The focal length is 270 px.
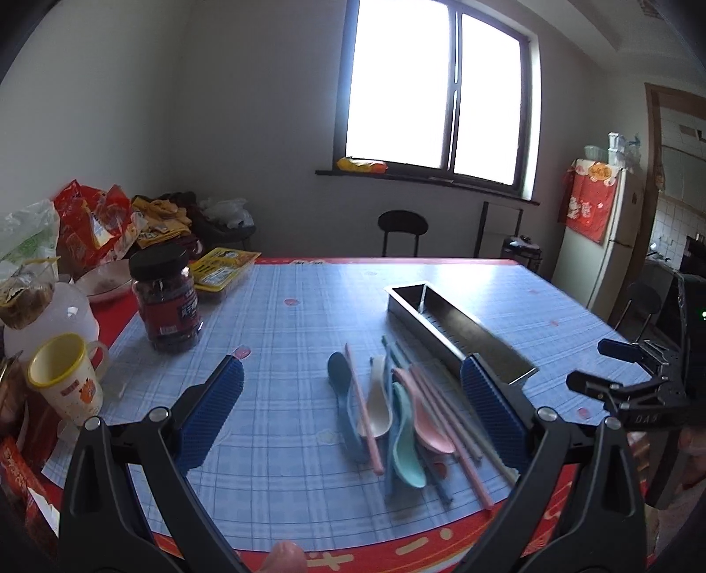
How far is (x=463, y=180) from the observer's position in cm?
153.9

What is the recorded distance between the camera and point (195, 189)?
1.15 m

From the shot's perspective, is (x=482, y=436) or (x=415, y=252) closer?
(x=482, y=436)

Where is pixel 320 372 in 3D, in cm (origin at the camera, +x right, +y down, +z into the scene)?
(-4.3, 11.6, 33.9)

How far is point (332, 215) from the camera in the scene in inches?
53.78

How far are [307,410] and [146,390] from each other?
21.4cm

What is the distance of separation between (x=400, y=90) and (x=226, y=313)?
1504 millimetres

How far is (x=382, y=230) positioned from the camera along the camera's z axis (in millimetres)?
1309

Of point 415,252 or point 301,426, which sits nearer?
point 301,426

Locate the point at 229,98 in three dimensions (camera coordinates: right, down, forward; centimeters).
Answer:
(-60.8, -90.6, 100.9)

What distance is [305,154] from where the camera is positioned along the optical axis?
1223 mm

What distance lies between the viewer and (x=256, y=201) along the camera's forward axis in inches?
49.37

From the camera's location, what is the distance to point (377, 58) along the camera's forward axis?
3.745 feet

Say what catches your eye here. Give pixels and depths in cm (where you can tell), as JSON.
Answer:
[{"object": "dark-lidded jar", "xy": [166, 299], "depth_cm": 30.0}, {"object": "white jug", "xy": [53, 317]}, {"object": "yellow-rimmed cup", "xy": [66, 379]}, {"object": "long empty metal tray", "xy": [459, 333], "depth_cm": 43.5}, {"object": "fridge", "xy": [605, 229]}]

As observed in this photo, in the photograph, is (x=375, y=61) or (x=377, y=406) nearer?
(x=377, y=406)

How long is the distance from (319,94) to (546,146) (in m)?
1.61

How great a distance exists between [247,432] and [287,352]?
0.14 metres

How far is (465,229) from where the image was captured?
5.151 ft
